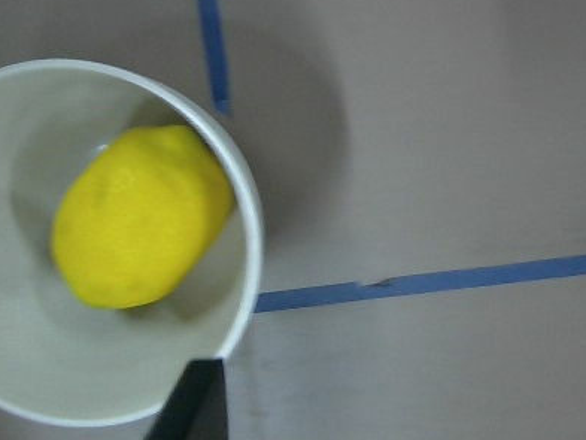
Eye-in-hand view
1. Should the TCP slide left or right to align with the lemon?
left
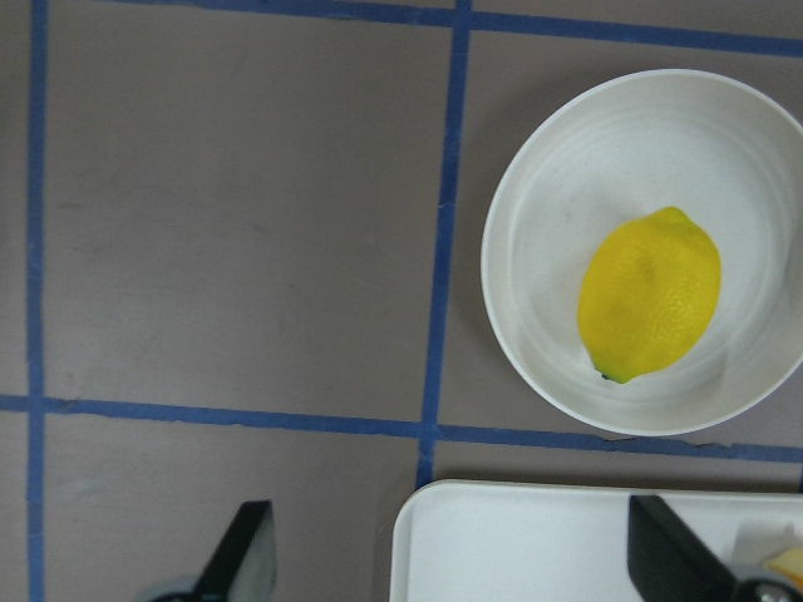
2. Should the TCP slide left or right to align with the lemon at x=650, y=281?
right
